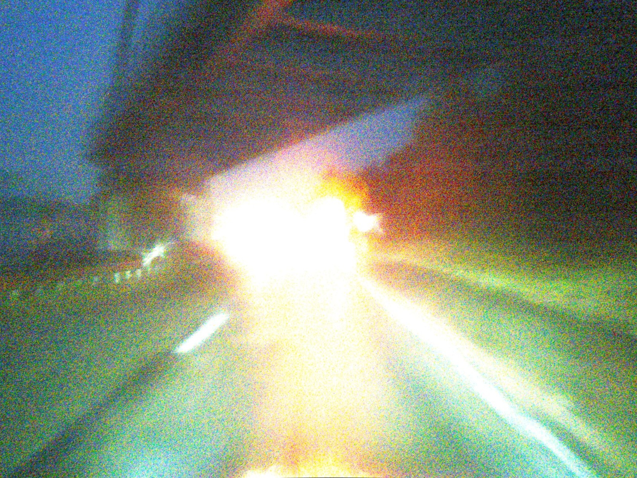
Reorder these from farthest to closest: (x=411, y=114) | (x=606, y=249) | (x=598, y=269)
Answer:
1. (x=411, y=114)
2. (x=606, y=249)
3. (x=598, y=269)

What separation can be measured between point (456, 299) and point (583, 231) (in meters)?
10.2

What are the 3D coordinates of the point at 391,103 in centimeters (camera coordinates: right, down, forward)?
(251, -444, 2203)

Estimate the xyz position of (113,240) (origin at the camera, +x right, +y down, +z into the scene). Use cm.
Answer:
(-1203, 11, 3792)

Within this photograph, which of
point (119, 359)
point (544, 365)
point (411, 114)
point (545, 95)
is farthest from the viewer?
point (411, 114)

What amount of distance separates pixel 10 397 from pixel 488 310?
7842mm

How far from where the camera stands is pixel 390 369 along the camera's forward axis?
7270 millimetres

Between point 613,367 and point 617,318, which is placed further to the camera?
point 617,318

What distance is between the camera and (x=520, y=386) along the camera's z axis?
6452 millimetres

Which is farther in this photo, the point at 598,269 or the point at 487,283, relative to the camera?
the point at 487,283

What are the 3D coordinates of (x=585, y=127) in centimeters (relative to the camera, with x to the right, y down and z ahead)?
(994, -397, 2377)

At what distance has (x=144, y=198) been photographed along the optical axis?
53401 millimetres

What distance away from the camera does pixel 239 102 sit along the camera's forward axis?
947 inches

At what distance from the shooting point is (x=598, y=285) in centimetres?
1367

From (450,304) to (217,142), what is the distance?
20.6 metres

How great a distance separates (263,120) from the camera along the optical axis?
2803 cm

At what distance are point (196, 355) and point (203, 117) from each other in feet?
66.7

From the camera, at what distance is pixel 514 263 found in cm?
2133

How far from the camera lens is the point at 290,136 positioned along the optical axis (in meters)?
28.7

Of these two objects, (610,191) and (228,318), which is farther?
(610,191)

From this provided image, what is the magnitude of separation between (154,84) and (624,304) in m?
17.3

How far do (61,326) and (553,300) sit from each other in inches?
370

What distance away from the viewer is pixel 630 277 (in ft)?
43.6
